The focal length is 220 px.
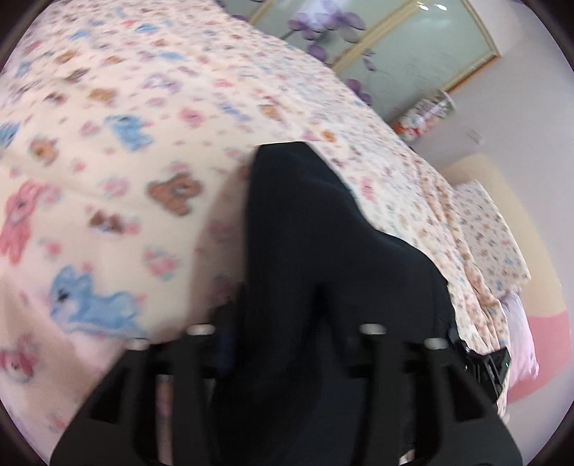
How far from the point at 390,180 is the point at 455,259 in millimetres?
403

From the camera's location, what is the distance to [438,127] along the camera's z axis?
4.840 feet

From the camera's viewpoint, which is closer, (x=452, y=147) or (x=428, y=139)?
(x=452, y=147)

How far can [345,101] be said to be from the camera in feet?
2.475

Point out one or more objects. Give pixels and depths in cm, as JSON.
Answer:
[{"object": "animal-print blanket", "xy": [107, 151], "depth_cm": 10.8}, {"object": "black pants", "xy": [323, 258], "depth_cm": 12.2}]

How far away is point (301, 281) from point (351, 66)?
82.52 inches

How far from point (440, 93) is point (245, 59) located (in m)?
1.995

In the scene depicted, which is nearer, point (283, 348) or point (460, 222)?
point (283, 348)

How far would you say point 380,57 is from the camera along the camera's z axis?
1.341m

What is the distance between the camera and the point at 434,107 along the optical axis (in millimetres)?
1373

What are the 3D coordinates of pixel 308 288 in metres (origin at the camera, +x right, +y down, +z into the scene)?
(0.011, 0.027, 0.109)

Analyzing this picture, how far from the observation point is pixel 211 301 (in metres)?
0.112

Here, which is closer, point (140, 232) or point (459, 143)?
point (140, 232)

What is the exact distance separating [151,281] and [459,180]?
1.578 metres

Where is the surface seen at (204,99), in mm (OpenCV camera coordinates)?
(-89, -147, 195)

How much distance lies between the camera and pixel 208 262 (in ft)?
0.402

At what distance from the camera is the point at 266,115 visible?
0.839 ft

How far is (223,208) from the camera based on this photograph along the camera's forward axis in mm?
151
